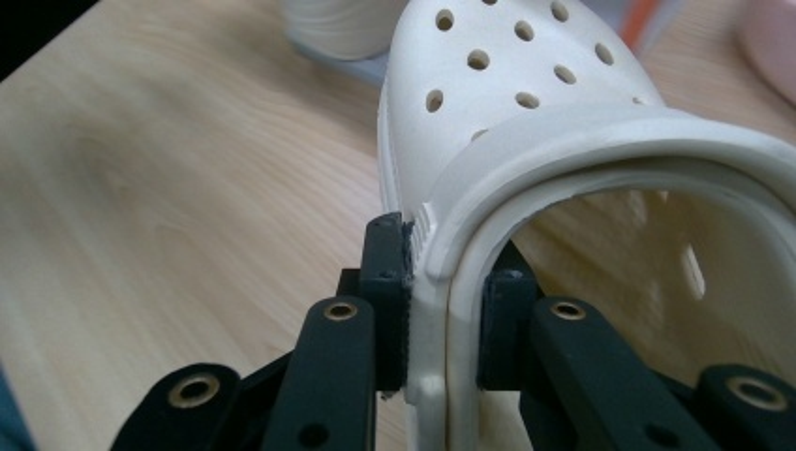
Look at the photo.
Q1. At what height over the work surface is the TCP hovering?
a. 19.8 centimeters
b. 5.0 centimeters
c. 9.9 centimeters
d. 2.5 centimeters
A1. c

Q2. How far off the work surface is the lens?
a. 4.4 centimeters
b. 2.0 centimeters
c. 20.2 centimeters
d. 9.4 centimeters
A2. c

